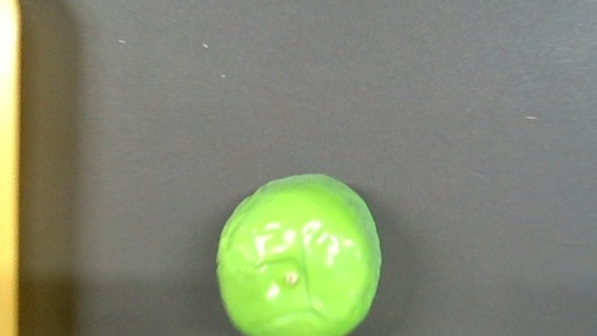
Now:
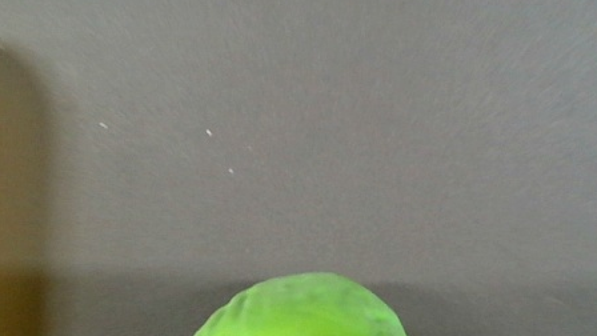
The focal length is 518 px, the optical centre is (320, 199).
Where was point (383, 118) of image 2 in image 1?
[342, 32]
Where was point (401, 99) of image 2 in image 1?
[356, 17]
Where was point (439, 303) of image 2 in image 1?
[386, 177]
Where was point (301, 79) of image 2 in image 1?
[278, 2]
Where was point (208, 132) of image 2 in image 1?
[205, 45]
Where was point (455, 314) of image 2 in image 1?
[399, 185]
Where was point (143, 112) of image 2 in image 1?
[153, 30]
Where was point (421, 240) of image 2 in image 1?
[373, 128]
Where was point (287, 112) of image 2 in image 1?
[267, 28]
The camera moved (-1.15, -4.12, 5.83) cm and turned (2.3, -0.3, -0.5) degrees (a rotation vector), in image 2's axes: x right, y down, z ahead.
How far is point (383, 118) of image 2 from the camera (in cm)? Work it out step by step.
Match in image 1: (342, 32)
Lens distortion: small
With the camera's turn undone = (342, 32) rotated by (-2.3, 0.3, 0.5) degrees = (346, 55)
Disparity in y = 55 - 118 = -63 px
Pixels from centre = 55 - 199 = -144 px
Depth = (focal length × move down - pixels from centre × move ahead) / disparity = (518 × (-4.12) - (-144) × 5.83) / (-63) = (-2134.16 - (-839.52)) / (-63) = -1294.64 / (-63) = 20.5 cm
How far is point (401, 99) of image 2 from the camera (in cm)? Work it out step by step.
Match in image 1: (356, 17)
Lens distortion: small
With the camera's turn undone = (356, 17) rotated by (-2.3, 0.3, 0.5) degrees = (360, 40)
Disparity in y = 40 - 99 = -59 px
Pixels from centre = 40 - 199 = -159 px
Depth = (focal length × move down - pixels from centre × move ahead) / disparity = (518 × (-4.12) - (-159) × 5.83) / (-59) = (-2134.16 - (-926.97)) / (-59) = -1207.19 / (-59) = 20.5 cm
